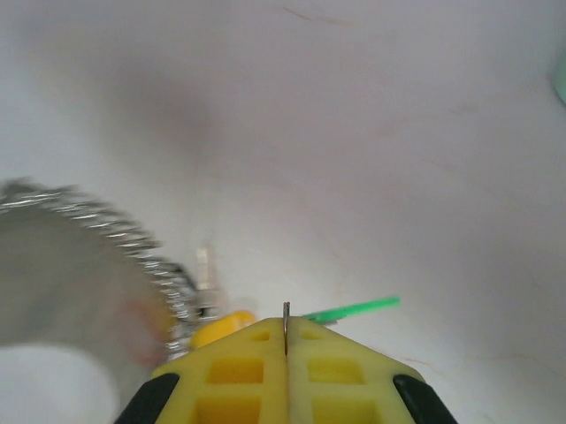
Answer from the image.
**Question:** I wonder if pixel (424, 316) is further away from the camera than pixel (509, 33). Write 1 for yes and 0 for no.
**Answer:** 0

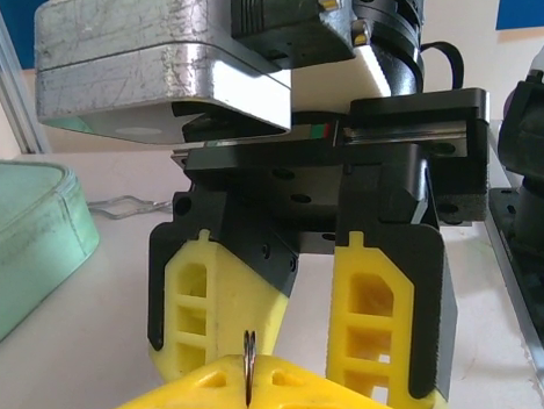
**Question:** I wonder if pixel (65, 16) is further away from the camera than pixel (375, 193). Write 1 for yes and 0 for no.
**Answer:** 0

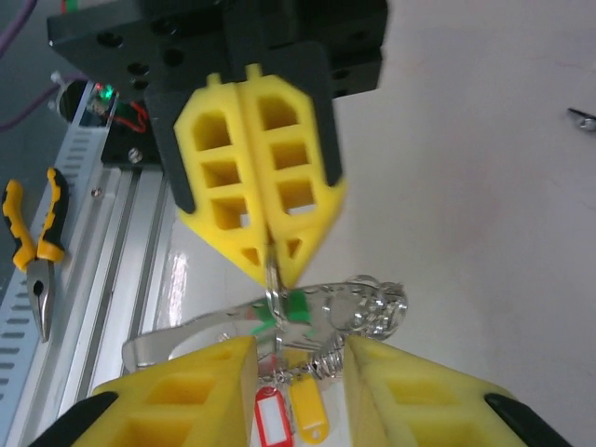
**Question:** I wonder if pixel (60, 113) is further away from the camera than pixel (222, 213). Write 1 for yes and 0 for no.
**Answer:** 1

